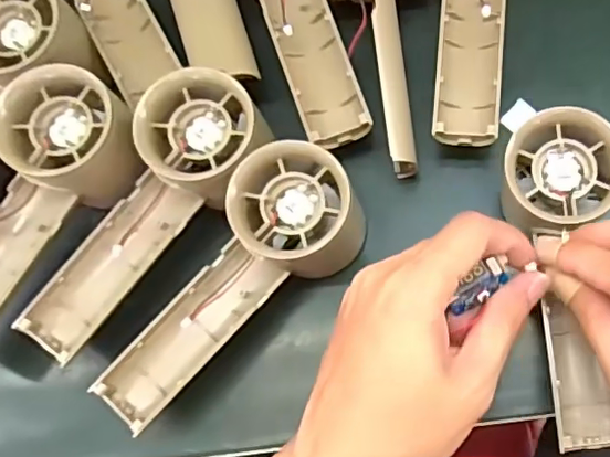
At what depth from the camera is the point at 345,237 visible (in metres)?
0.336

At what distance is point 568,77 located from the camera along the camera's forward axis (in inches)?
13.36

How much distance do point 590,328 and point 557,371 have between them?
1.46 inches

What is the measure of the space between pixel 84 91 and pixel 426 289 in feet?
0.686

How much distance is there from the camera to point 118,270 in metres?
0.340

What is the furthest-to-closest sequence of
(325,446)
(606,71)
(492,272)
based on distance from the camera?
(606,71), (492,272), (325,446)

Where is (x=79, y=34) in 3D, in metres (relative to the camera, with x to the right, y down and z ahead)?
(-0.109, -0.099, 0.370)

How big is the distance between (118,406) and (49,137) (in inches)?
5.38

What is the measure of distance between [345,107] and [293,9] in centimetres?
6.6

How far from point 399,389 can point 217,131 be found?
16.7 cm

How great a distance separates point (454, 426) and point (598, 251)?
3.63 inches

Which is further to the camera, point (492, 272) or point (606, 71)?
point (606, 71)

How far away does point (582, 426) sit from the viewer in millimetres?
265

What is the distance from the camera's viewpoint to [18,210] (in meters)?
0.364

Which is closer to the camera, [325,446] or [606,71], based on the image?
[325,446]

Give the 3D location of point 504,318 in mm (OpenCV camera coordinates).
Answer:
(82, 37, 243)

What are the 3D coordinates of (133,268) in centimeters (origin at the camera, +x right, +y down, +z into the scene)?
(-7.9, 2.1, 33.7)

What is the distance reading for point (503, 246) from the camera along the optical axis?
0.801ft

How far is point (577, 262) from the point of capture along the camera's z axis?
23.9 centimetres

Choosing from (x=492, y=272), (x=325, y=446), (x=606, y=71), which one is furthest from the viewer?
(x=606, y=71)

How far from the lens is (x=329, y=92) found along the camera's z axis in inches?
13.63

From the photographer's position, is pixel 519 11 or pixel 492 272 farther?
pixel 519 11

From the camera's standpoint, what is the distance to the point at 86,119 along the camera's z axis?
1.136 feet
